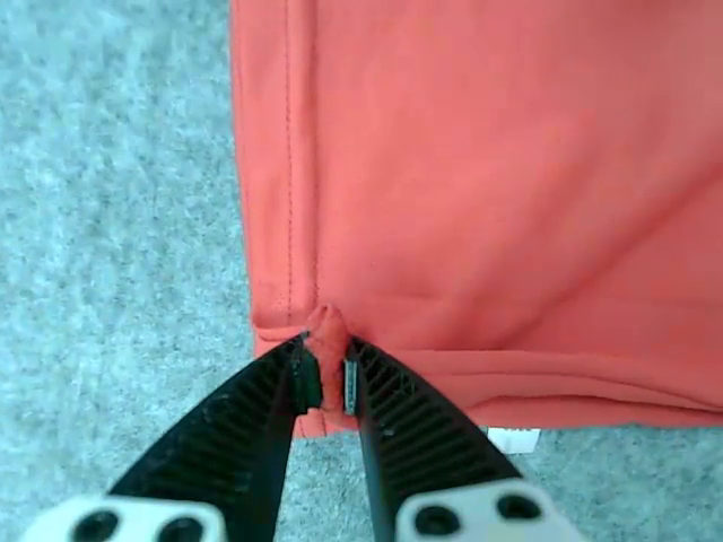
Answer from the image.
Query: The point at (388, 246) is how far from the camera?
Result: 14.1 cm.
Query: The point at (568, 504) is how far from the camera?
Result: 15.9 cm.
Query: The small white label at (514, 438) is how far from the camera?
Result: 15.3 cm.
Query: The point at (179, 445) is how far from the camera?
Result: 8.9 cm.
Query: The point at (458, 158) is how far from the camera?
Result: 13.7 cm.
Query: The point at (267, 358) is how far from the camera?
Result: 11.6 cm.
